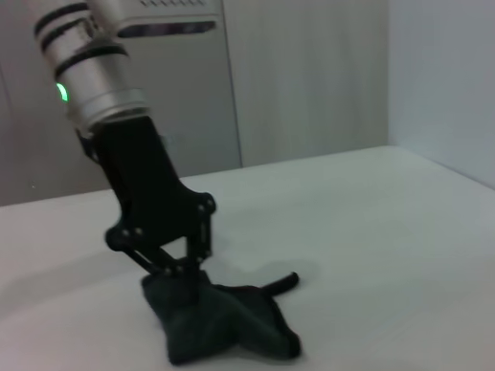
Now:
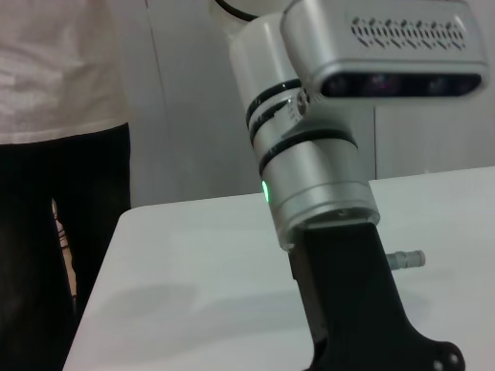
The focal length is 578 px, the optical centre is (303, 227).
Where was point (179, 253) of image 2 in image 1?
[40, 249]
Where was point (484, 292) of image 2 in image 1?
[337, 253]
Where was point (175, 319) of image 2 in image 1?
[41, 308]
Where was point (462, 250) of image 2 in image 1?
[318, 222]
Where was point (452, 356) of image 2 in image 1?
moved
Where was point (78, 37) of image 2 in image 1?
out of view
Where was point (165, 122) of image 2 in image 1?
[14, 136]
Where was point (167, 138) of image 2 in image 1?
[17, 152]
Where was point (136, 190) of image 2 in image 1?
out of view
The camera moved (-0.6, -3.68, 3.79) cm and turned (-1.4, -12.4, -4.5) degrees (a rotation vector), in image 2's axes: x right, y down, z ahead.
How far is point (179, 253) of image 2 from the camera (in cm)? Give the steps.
In image 1: (40, 249)
Lens distortion: small
Without the rotation = (40, 249) rotated by (1.4, 12.4, 4.5) degrees = (179, 219)
Disparity in y = 219 - 253 = -34 px
Pixels from centre = 219 - 227 = -8 px
Depth = (focal length × move down - pixels from centre × move ahead) / disparity = (578 × (-3.68) - (-8) × 3.79) / (-34) = (-2127.04 - (-30.32)) / (-34) = -2096.72 / (-34) = 61.7 cm
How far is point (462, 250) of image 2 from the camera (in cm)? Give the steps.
In image 1: (318, 222)
Lens distortion: small
Without the rotation = (318, 222) rotated by (1.4, 12.4, 4.5) degrees = (447, 214)
Disparity in y = 214 - 250 = -36 px
Pixels from centre = 214 - 227 = -13 px
Depth = (focal length × move down - pixels from centre × move ahead) / disparity = (578 × (-3.68) - (-13) × 3.79) / (-36) = (-2127.04 - (-49.27)) / (-36) = -2077.77 / (-36) = 57.7 cm
